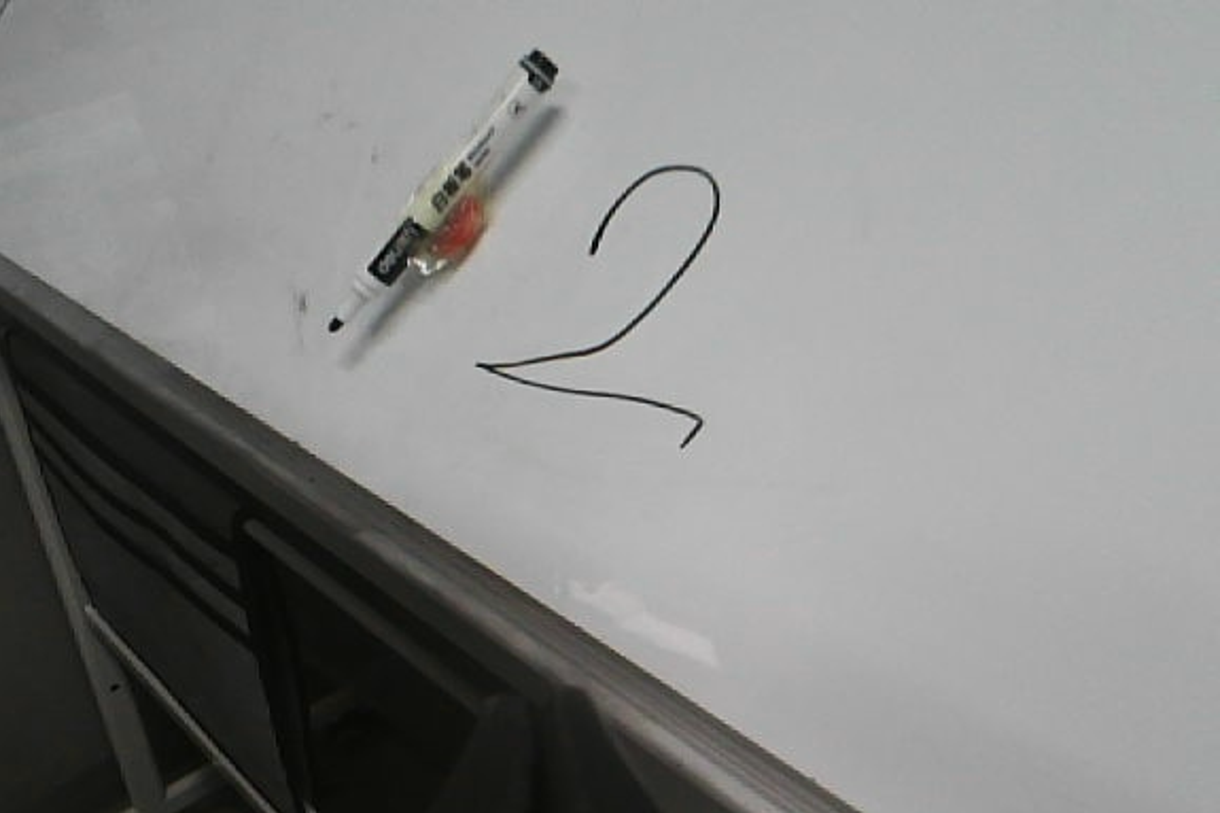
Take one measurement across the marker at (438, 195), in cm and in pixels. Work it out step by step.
True size ≈ 13.9 cm
Endpoints: (330, 330), (547, 60)
Size in the image = √((547 − 330)² + (330 − 60)²) = 346 px
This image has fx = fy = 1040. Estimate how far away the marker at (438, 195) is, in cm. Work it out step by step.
Distance from the camera = focal length × true size / size in the image = 1040 × 13.9 / 346 = 41.8 cm
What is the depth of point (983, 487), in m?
0.278
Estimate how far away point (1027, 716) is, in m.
0.257
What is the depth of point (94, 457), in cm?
79.4
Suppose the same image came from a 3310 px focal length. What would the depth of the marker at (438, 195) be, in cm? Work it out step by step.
Distance from the camera = focal length × true size / size in the image = 3310 × 13.9 / 346 = 133.0 cm
